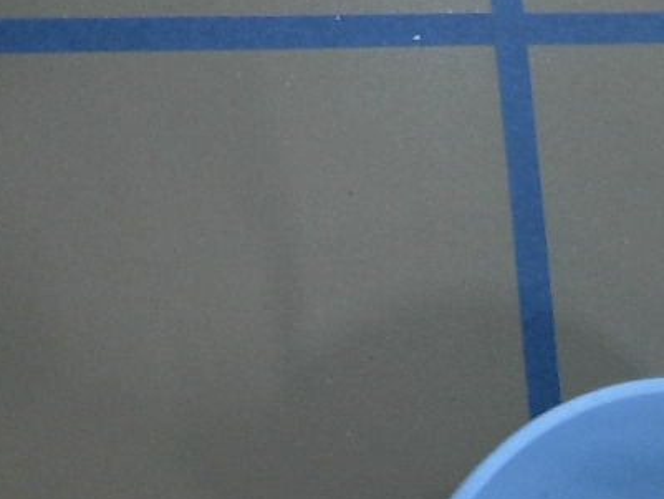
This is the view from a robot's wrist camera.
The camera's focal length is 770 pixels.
The spot at pixel <356, 155> is at a depth of 219 mm.
The spot at pixel <535, 78> is at a depth of 229 mm.
The spot at pixel <580, 72> is at a depth of 232 mm.
The spot at pixel <446, 269> is at a depth of 216 mm.
The spot at pixel <591, 10> is at a depth of 235 mm.
The spot at pixel <199, 63> is at a depth of 218 mm.
